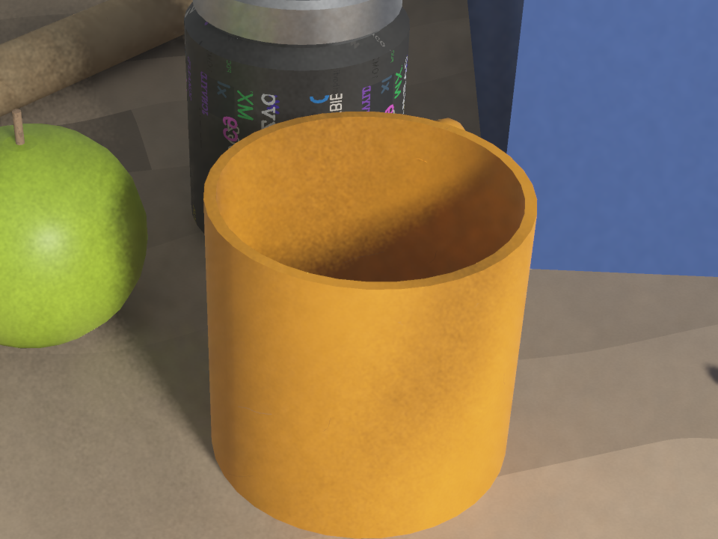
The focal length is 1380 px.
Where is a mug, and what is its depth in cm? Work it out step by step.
Location: (358, 358)
Edges: (208, 324), (521, 324)
Apparent size = 521 - 208 = 313 px
True size ≈ 7.9 cm
Distance from the camera = focal length × true size / apparent size = 1380 × 7.9 / 313 = 34.8 cm
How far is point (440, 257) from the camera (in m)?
0.394
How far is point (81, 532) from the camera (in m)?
0.354
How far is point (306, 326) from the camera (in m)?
0.320
